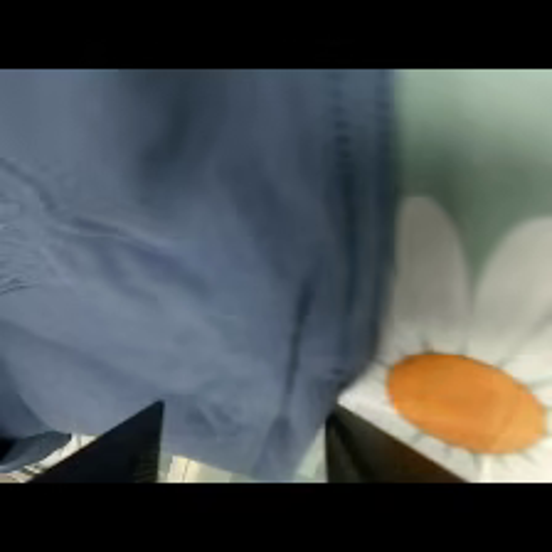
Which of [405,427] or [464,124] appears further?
[405,427]

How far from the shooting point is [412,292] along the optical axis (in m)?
0.13

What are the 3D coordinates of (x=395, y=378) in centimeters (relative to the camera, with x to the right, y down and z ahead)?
(4.2, 1.9, 15.1)

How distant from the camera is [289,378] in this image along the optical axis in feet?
0.57

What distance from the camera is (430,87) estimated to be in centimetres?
9.4

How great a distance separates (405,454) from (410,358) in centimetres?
2.5

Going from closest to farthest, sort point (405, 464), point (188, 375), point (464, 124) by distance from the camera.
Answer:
1. point (464, 124)
2. point (405, 464)
3. point (188, 375)

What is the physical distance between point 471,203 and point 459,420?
0.216 ft

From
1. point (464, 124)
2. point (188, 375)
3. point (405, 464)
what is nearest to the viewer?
point (464, 124)

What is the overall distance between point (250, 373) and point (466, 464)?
0.226ft

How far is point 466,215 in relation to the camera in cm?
10.6

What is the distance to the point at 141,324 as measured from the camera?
0.627 ft

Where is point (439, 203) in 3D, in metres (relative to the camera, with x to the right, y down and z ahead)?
(0.038, -0.020, 0.108)

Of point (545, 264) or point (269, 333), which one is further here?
point (269, 333)

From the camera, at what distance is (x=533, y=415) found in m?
0.14

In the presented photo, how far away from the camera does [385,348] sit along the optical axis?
14.7 centimetres

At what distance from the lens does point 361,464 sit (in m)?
0.15

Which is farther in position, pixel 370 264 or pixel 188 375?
pixel 188 375

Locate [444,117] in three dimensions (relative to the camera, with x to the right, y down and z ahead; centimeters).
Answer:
(3.5, -3.3, 9.7)

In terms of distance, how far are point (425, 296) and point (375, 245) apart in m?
0.02

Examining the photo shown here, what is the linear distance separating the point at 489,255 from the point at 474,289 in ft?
0.03

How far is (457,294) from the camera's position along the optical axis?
0.12 m
